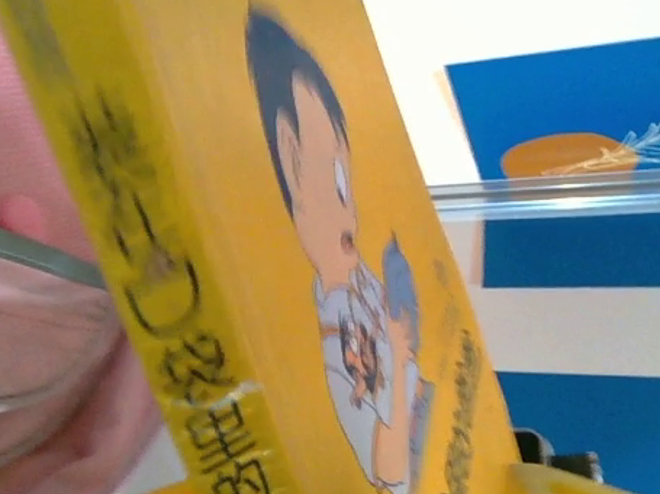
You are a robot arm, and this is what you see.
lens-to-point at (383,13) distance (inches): 19.1
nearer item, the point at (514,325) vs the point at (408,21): point at (408,21)
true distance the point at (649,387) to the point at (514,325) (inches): 6.8
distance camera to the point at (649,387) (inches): 25.0
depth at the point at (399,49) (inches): 20.8
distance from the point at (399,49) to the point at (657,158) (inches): 14.1
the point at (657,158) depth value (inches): 25.8
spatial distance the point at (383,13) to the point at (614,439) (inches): 20.8
